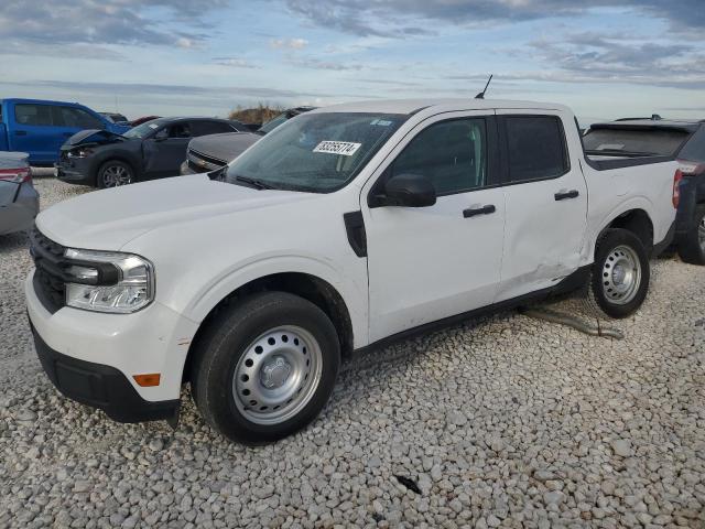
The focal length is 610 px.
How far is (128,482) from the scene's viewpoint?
2.97 meters

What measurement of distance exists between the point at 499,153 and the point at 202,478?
2.76m

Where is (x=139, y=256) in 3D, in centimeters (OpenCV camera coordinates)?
(-96, -4, 277)

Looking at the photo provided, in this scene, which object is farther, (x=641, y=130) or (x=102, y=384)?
(x=641, y=130)

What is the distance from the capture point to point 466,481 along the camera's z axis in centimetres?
306

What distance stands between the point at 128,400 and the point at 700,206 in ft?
22.1

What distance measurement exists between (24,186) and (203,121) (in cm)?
591

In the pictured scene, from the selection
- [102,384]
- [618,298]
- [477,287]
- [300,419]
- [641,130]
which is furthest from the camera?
[641,130]

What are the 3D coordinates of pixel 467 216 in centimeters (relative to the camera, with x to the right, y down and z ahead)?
(72, -30, 384)

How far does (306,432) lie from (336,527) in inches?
30.7

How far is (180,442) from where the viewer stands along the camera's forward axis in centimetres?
331

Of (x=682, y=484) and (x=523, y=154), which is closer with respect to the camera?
(x=682, y=484)

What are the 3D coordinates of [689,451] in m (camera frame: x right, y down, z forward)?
(1.82, 1.01, 3.32)

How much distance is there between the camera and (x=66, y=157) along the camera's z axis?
11.5 metres

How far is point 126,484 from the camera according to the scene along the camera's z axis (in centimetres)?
296

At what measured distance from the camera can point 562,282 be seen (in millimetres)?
4727

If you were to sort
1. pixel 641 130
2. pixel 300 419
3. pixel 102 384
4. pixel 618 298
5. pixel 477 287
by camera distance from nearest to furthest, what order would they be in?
pixel 102 384
pixel 300 419
pixel 477 287
pixel 618 298
pixel 641 130

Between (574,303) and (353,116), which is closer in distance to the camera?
(353,116)

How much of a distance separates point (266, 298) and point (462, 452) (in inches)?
52.5

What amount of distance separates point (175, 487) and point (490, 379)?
7.12 feet

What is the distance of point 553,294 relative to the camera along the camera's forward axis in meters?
4.97

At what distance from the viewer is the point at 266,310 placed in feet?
9.98

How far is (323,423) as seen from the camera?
3543 mm
